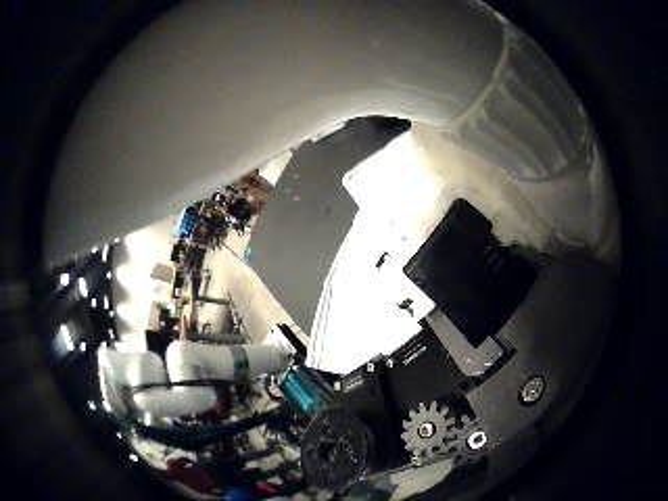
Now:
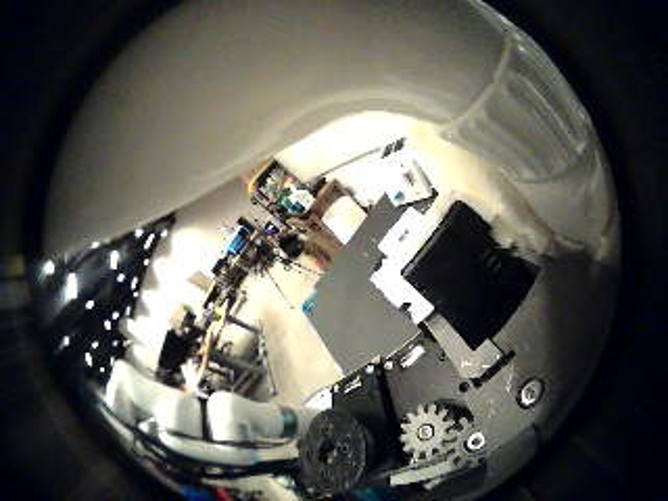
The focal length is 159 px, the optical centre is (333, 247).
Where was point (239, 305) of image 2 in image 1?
[205, 284]
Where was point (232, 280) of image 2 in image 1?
[193, 262]
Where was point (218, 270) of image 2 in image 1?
[176, 256]
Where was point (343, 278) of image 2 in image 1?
[271, 217]
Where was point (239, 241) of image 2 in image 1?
[188, 219]
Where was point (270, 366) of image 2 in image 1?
[247, 331]
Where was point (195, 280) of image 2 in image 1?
[157, 274]
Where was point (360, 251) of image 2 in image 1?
[283, 189]
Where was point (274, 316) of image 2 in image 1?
[238, 282]
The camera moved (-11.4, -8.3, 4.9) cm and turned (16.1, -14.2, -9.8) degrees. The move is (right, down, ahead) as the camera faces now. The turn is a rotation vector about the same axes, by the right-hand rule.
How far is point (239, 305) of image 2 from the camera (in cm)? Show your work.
In image 1: (205, 284)
Lens distortion: too large to triangulate
Depth ≈ 374.9 cm
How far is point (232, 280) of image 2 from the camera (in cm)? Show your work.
In image 1: (193, 262)
Lens distortion: too large to triangulate
Depth ≈ 445.6 cm
